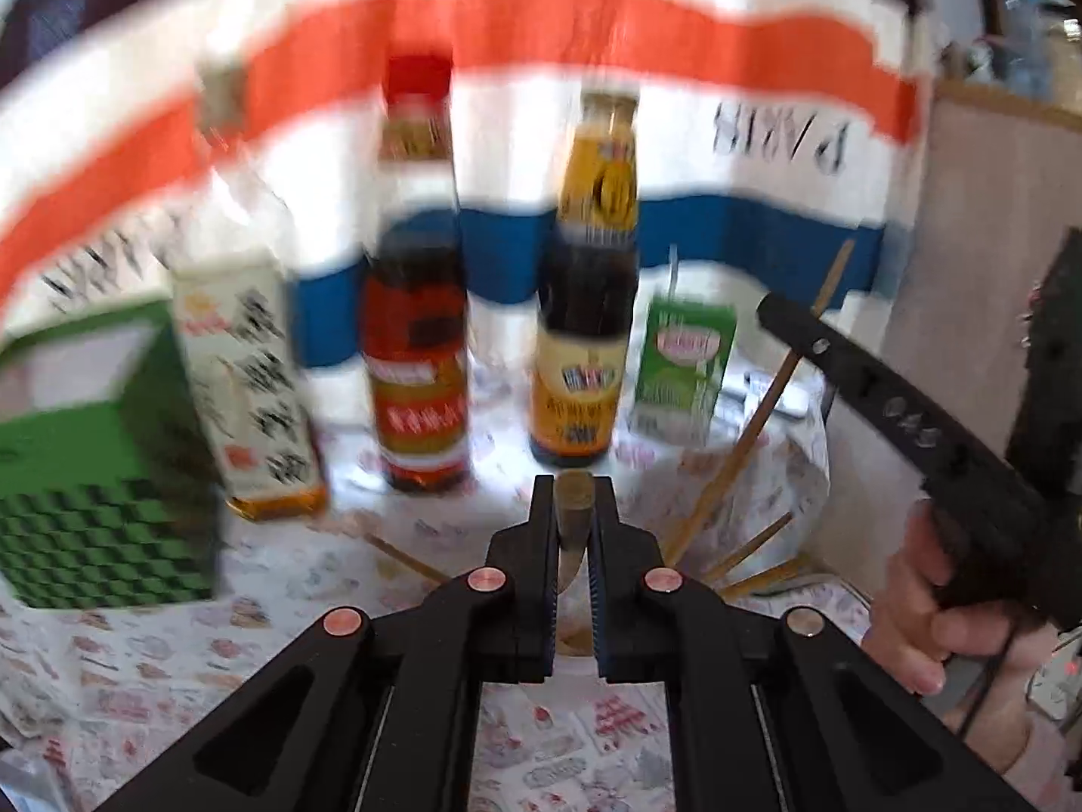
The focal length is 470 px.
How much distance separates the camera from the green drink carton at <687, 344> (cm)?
roughly 32.8 centimetres

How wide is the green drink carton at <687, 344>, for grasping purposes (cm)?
roughly 6.3 centimetres

